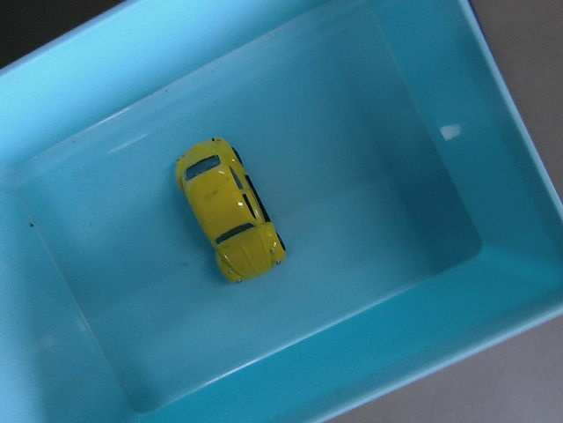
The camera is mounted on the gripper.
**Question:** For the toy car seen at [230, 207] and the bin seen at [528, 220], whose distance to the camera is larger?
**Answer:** toy car

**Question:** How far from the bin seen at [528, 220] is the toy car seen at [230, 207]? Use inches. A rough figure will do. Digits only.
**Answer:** 7

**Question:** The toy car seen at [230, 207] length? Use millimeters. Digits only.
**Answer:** 105

